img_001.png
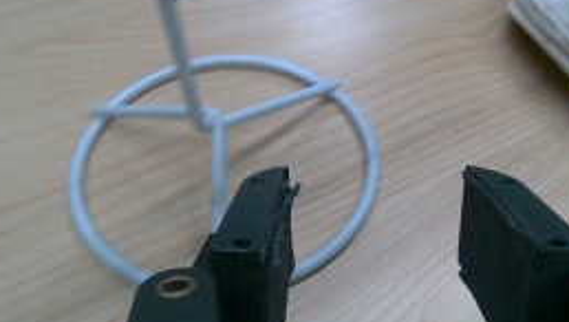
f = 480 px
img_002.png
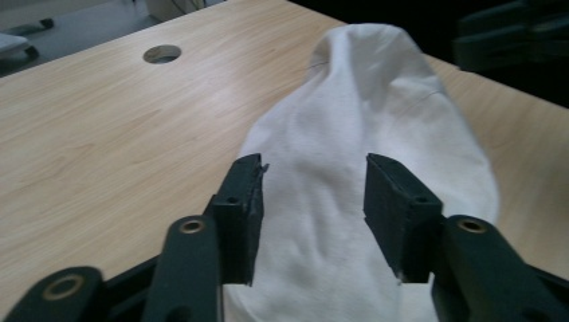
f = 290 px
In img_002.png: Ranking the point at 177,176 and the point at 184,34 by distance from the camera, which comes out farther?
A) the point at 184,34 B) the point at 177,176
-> A
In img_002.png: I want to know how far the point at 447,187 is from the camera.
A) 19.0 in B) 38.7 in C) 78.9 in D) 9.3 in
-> D
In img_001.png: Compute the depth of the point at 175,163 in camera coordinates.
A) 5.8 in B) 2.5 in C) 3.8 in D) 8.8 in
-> D
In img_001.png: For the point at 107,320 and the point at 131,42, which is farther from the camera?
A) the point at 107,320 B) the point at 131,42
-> B
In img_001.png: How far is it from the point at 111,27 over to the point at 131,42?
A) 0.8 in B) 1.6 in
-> A
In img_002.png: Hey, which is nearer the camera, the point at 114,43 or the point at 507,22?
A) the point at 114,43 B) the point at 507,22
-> B
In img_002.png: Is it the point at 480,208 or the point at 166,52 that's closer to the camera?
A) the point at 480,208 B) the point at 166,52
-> A
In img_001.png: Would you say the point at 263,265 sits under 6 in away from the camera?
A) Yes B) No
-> A
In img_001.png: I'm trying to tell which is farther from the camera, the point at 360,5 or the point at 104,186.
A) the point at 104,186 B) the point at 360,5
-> B
